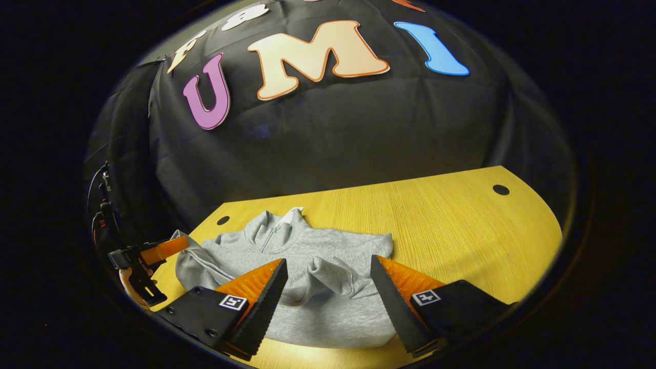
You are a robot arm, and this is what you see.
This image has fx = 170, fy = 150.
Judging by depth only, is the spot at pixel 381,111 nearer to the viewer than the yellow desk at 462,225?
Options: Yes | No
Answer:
No
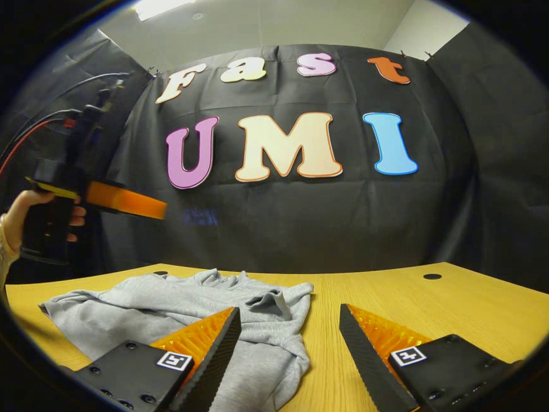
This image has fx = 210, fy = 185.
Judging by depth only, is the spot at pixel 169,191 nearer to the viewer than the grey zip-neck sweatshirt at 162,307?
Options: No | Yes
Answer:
No
